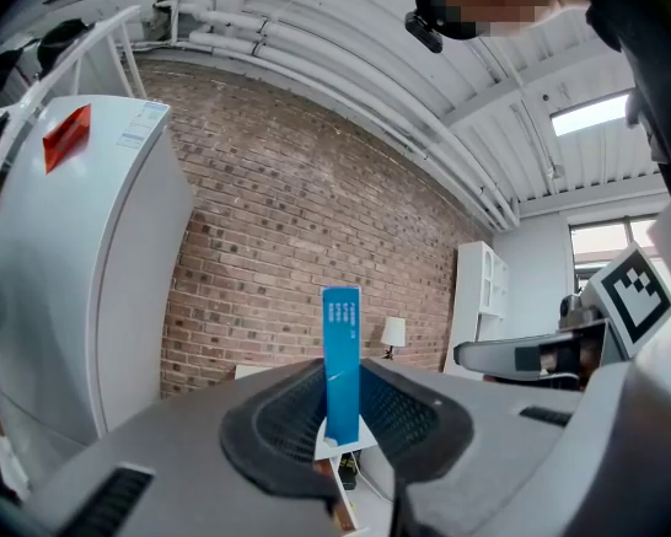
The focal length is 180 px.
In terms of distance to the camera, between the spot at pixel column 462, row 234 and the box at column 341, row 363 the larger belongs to the spot at pixel column 462, row 234.
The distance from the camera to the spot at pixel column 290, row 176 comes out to 104.5 centimetres.
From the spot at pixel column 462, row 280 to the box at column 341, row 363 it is 196.2 centimetres.
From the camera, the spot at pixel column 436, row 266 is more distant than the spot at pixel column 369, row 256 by 36.6 centimetres.
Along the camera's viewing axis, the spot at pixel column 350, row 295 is 10.5 centimetres out.
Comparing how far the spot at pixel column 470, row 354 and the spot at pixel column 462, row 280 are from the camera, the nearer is the spot at pixel column 470, row 354.
